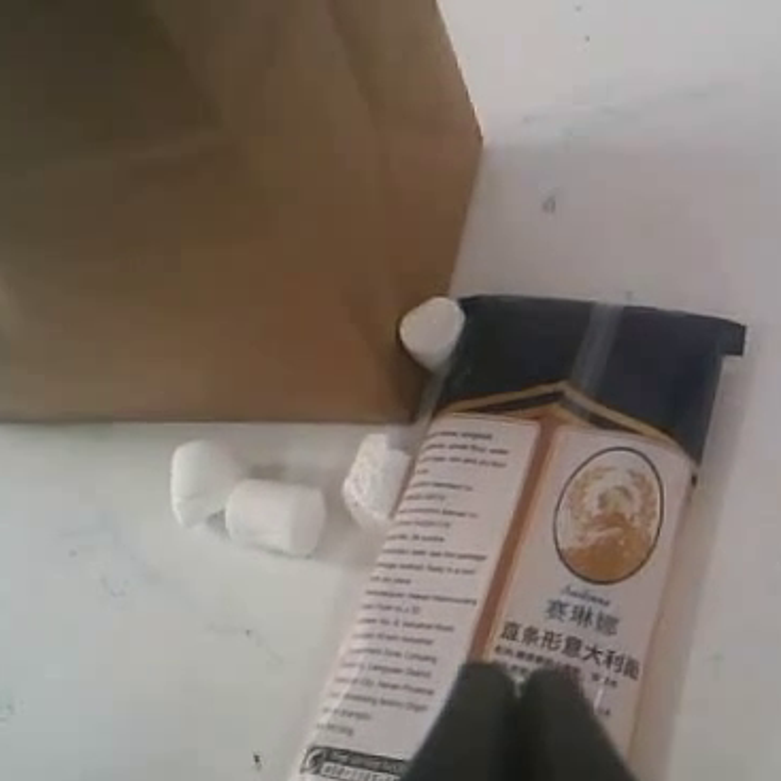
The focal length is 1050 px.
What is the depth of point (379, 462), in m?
0.340
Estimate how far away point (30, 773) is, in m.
0.335
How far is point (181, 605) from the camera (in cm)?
35.4
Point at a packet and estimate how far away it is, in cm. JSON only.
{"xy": [524, 562], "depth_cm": 29.8}
